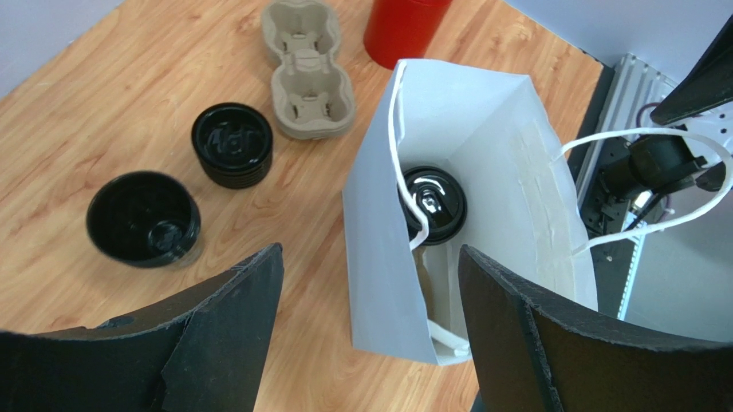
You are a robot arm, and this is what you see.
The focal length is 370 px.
Q: how far between the open cup located at [142, 218] and pixel [311, 53]
A: 0.295 m
Q: From the camera's viewpoint, is the open cup located at [142, 218] closer in than pixel [225, 230]?
A: Yes
Q: how far pixel [26, 298] from pixel [709, 31]
A: 1.087 m
